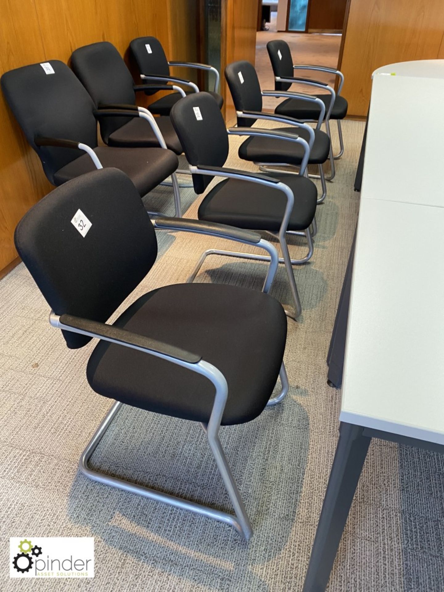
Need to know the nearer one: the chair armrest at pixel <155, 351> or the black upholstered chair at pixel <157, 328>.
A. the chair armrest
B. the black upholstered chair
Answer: A
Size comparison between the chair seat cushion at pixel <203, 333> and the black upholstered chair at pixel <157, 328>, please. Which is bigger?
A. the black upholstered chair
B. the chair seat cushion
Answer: A
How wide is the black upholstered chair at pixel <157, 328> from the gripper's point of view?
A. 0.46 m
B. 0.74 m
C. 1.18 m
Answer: A
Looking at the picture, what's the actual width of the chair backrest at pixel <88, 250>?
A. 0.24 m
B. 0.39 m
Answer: B
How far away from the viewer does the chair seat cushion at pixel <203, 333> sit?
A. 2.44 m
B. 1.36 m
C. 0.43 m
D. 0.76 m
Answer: B
